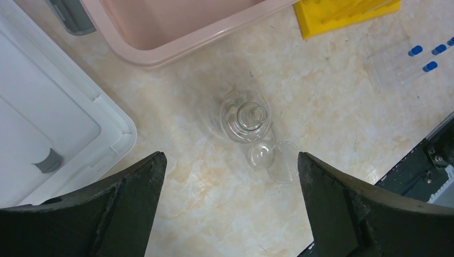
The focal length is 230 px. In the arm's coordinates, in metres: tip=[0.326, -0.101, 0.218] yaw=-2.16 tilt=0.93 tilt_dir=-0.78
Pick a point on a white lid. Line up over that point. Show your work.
White lid: at (62, 117)
Going straight down, the gripper lands at: (197, 146)
Gap right in the image ≈ -0.174 m
Gap up in the image ≈ 0.039 m
Image right, in the arm's axes = (cos(yaw), sin(yaw)) = (cos(-2.16), sin(-2.16)) = (-0.556, -0.831)
Image up, in the arm's axes = (-sin(yaw), cos(yaw)) = (0.831, -0.556)
Move = gap right * image right + gap up * image up = -0.174 * (-0.556, -0.831) + 0.039 * (0.831, -0.556) = (0.129, 0.123) m
Target = tip + move = (0.326, -0.101) + (0.129, 0.123) = (0.455, 0.022) m
Distance to move = sqrt(0.129^2 + 0.123^2) = 0.178 m
Lined up already (within 0.02 m)? 0.178 >= 0.02, so no
